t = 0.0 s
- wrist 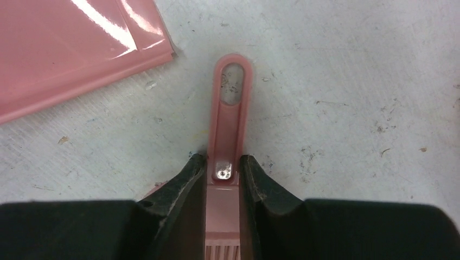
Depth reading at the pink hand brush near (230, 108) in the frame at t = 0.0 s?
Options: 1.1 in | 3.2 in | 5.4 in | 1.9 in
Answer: 5.4 in
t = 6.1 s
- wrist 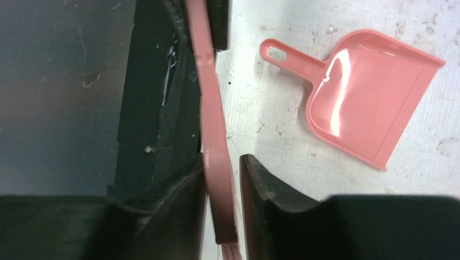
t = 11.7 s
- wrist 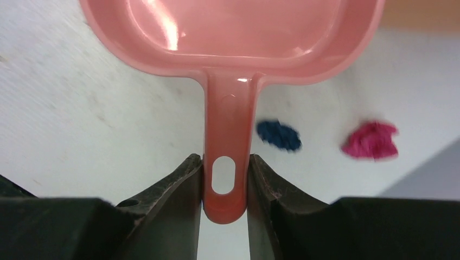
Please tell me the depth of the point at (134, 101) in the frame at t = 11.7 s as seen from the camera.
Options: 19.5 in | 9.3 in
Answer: 9.3 in
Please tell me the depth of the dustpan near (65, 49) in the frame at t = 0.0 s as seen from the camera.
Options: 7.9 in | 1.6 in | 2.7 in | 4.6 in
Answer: 4.6 in
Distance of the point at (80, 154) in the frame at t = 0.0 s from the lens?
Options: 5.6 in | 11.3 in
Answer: 5.6 in
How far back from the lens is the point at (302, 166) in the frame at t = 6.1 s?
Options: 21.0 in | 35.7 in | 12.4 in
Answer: 12.4 in
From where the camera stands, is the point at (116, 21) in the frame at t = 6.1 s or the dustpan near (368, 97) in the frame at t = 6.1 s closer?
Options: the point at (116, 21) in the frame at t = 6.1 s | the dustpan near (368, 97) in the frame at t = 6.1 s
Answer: the dustpan near (368, 97) in the frame at t = 6.1 s
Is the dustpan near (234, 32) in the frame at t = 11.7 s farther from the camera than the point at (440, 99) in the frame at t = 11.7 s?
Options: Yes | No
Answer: No
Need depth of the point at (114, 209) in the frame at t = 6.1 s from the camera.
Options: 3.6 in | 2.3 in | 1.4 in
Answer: 1.4 in
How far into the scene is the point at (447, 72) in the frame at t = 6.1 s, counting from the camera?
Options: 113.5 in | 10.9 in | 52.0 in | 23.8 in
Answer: 10.9 in
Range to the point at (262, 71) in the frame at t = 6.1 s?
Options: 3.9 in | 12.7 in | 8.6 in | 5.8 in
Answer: 12.7 in
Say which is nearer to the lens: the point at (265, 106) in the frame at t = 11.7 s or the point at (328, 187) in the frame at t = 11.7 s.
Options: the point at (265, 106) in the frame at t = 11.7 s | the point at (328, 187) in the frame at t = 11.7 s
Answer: the point at (265, 106) in the frame at t = 11.7 s
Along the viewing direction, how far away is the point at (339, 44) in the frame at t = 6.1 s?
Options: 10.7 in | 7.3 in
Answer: 10.7 in
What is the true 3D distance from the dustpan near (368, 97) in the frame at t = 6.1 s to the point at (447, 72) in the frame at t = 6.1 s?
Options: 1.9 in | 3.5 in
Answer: 3.5 in
